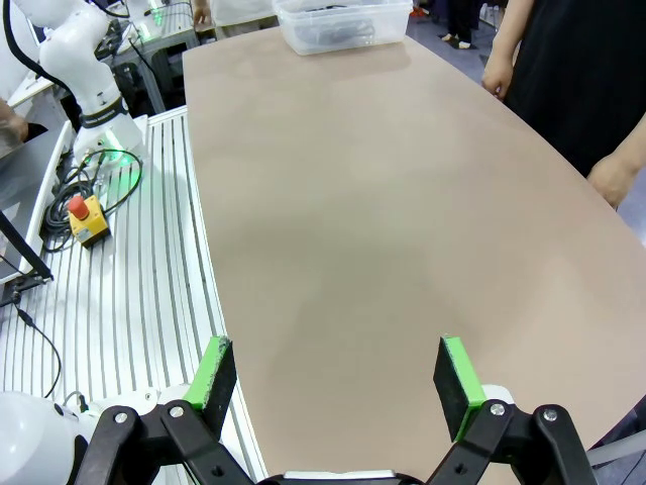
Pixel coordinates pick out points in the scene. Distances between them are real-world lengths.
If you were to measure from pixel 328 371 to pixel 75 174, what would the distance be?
33.81 inches

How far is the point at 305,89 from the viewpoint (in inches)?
27.04

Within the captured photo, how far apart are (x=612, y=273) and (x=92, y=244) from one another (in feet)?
3.07

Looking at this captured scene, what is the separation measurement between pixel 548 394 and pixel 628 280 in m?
0.23

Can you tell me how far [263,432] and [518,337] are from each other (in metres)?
0.28

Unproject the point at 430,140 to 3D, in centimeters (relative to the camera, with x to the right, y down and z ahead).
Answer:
(17.4, -17.7, 56.1)

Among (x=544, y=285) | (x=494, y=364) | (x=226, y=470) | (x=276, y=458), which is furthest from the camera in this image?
(x=544, y=285)

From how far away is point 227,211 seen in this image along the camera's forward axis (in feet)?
1.60

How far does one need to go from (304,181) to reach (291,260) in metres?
0.14

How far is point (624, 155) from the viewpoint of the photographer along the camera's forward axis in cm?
46.7

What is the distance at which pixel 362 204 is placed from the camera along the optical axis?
0.48m

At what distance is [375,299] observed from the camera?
394 mm

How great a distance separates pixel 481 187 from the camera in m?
0.49

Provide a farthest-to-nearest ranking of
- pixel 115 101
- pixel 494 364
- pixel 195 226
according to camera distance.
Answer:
pixel 115 101
pixel 195 226
pixel 494 364

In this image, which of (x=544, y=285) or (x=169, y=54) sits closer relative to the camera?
(x=544, y=285)

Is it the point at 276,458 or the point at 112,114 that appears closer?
the point at 276,458

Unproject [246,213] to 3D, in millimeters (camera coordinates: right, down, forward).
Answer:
(-104, -48, 484)

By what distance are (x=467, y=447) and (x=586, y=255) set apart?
464 mm

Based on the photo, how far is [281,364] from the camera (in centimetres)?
35.5

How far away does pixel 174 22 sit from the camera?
5.574ft

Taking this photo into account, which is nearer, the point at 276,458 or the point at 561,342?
the point at 276,458

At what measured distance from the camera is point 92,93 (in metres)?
0.69

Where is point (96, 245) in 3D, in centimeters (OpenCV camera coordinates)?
(-48.5, -0.9, 67.2)
